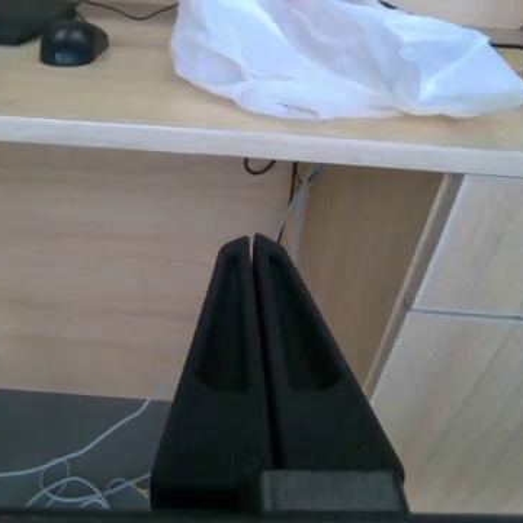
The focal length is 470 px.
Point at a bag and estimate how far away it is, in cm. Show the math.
Pixel: (310, 58)
Endpoints: (173, 59), (501, 59)
Span in pixels = 501 - 173 = 328 px
Actual span ≈ 24.1 cm
Depth = focal length · actual span / span in pixels = 470 · 24.1 / 328 = 34.5 cm
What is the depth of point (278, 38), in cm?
32.4
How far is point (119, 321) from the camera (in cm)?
115.4
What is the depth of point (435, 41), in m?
0.28
